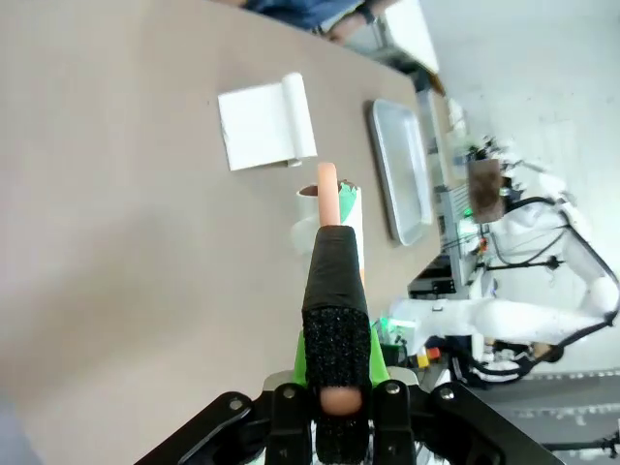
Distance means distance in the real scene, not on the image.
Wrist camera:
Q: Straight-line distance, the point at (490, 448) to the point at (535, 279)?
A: 388.6 centimeters
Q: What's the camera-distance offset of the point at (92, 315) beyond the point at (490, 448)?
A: 21.4 centimeters
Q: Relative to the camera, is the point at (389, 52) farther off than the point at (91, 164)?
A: yes
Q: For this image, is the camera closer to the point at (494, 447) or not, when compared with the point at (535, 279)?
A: yes
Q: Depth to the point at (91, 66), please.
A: 28.7 centimeters
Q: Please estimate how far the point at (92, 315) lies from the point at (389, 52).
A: 145.8 centimeters
